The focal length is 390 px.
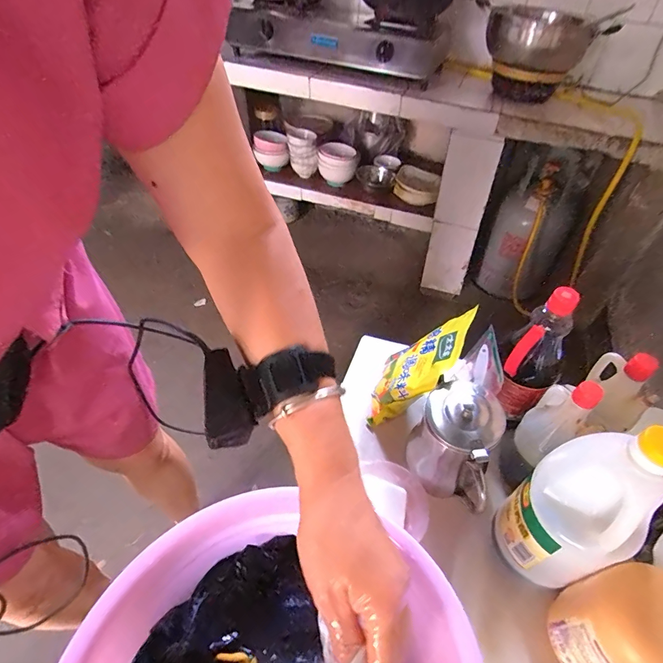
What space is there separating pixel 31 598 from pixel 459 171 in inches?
55.71

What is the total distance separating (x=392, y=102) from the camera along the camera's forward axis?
1240 millimetres

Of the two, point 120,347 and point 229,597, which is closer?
point 229,597

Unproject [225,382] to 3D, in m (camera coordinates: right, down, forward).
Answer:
(-0.079, 0.040, 0.299)

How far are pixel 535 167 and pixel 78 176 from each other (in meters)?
1.48

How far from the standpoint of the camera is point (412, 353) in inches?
24.64

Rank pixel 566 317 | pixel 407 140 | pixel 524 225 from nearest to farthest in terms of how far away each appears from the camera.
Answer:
pixel 566 317 → pixel 524 225 → pixel 407 140

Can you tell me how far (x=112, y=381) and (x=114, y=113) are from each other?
421mm

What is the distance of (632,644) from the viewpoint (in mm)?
313

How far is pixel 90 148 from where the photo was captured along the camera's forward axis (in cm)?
21.5

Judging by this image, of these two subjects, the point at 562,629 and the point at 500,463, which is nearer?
the point at 562,629

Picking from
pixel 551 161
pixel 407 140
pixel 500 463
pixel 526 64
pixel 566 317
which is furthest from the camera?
pixel 407 140

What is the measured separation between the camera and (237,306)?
306mm

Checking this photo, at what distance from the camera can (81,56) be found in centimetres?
18.3

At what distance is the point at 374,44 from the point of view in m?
1.33

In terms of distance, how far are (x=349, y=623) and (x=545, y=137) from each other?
131.9 centimetres

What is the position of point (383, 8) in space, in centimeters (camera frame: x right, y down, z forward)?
(16.5, -98.1, 125.9)

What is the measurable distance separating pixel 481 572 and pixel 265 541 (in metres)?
0.29

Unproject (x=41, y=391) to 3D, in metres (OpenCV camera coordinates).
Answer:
(-0.330, 0.071, 0.472)

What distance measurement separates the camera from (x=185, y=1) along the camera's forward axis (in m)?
0.20

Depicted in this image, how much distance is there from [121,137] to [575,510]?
48.2cm

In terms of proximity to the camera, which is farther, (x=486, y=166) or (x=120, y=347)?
(x=486, y=166)

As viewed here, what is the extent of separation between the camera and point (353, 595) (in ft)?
0.75
